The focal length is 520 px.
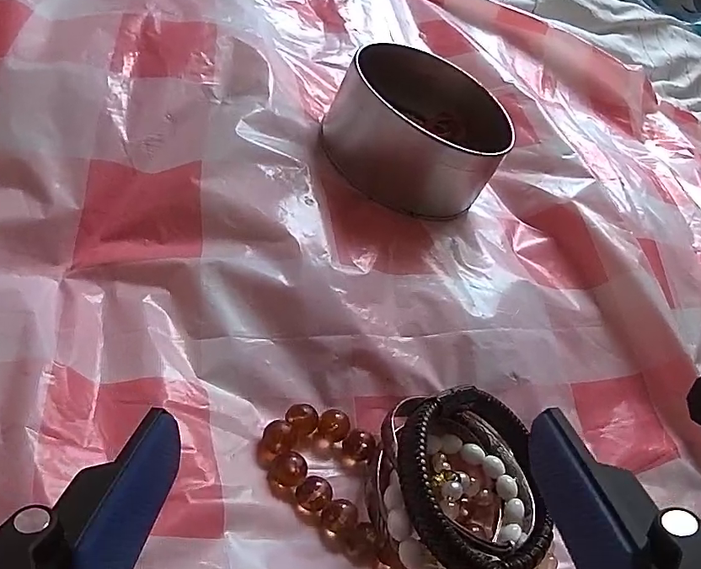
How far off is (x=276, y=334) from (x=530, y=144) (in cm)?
22.9

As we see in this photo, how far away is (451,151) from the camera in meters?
0.238

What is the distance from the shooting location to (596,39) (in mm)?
621

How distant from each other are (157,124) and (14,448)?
0.160 m

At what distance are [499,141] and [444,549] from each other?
8.65 inches

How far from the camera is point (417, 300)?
0.731ft

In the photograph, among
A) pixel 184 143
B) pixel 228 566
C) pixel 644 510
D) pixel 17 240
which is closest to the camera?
pixel 644 510

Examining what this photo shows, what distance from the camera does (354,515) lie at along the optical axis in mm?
158

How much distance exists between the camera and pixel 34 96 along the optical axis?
0.198 m

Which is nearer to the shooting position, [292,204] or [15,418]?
[15,418]

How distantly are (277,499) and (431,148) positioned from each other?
0.167 metres

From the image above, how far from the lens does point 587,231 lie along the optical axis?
0.285 metres

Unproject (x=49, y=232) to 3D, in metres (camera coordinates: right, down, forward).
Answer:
(-0.121, -0.021, 0.184)

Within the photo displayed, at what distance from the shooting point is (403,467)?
0.154m

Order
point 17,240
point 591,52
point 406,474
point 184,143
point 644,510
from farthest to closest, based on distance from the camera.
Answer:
point 591,52
point 184,143
point 17,240
point 406,474
point 644,510

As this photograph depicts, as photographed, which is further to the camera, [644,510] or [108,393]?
[108,393]

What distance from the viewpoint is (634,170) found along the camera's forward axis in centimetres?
40.9

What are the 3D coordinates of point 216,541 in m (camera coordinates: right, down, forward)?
(-0.039, 0.074, 0.134)

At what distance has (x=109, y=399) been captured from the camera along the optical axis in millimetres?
153

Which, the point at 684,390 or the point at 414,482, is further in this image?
the point at 684,390

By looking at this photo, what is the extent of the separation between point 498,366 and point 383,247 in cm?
7.4

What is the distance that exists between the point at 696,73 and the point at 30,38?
97.2 centimetres

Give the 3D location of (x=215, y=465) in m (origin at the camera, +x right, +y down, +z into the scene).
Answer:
(-0.042, 0.057, 0.152)
